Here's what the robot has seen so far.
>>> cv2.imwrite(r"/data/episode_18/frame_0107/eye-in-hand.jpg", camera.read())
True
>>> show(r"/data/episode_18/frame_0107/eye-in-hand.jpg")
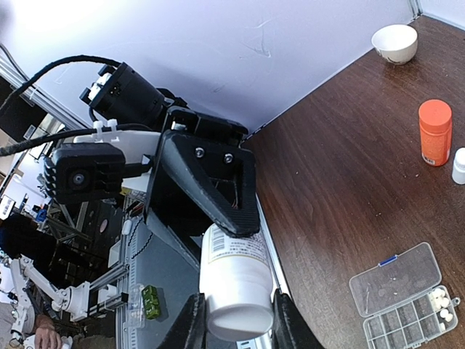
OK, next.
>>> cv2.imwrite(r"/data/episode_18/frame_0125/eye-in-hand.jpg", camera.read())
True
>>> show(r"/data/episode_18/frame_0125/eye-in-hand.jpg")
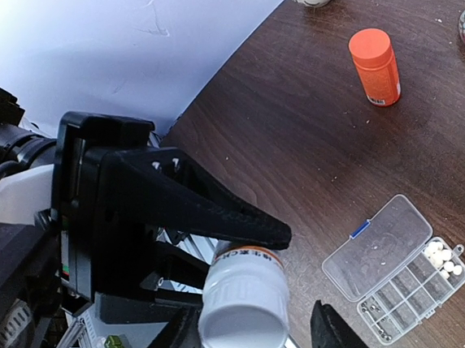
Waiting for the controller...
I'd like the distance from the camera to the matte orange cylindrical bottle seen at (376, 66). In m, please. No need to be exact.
approximately 0.28 m
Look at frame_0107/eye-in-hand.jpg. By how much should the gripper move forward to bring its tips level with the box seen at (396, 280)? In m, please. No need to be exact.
approximately 0.13 m
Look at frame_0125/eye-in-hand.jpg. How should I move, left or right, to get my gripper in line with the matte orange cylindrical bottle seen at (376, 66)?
right
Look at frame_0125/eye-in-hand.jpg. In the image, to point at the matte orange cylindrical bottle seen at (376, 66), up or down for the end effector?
up
